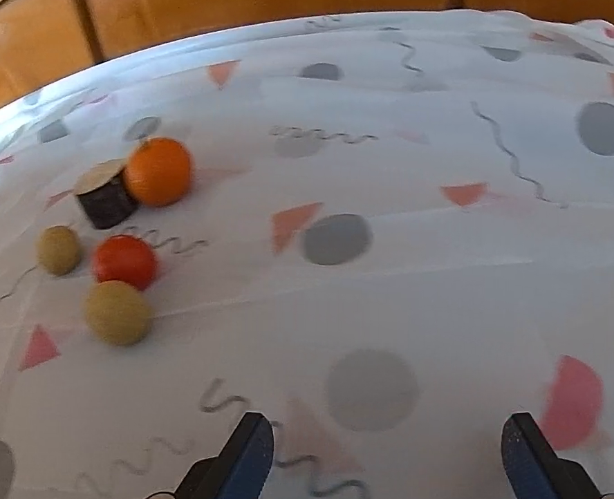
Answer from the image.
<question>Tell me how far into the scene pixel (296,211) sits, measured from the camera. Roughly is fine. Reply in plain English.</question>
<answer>The distance between the lens and pixel (296,211) is 21 cm.</answer>
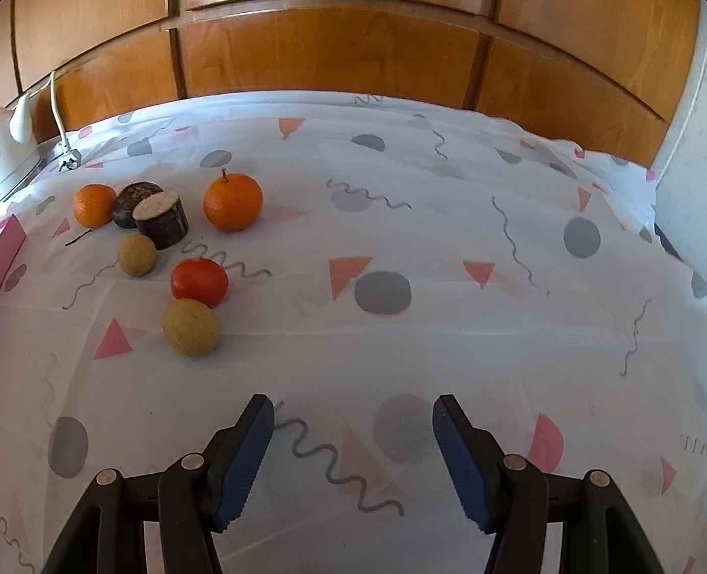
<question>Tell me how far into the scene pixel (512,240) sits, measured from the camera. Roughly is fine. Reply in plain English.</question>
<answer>The distance between the lens and pixel (512,240) is 21 cm.</answer>
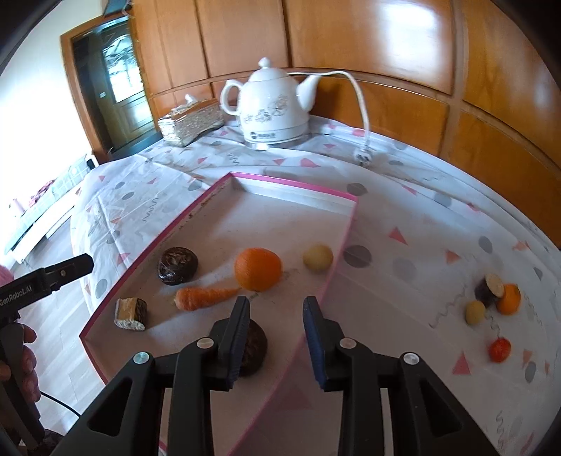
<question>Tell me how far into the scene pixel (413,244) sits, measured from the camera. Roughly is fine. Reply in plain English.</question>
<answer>The distance between the lens and pixel (413,244) is 22 cm.</answer>
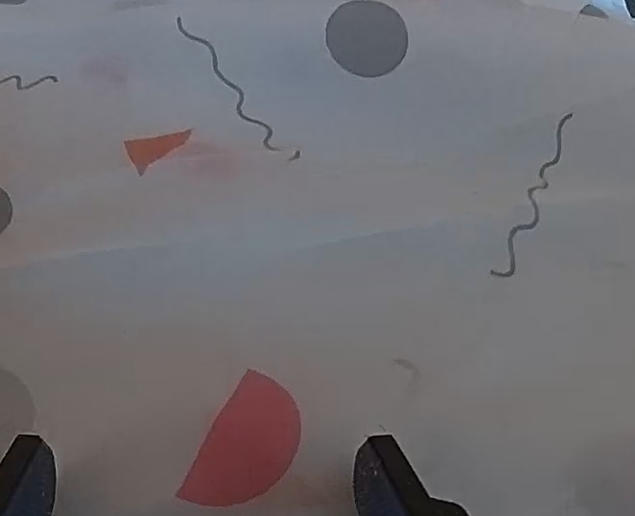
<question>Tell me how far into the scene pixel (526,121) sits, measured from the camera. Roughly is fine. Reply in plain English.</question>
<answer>The distance between the lens and pixel (526,121) is 22 cm.</answer>
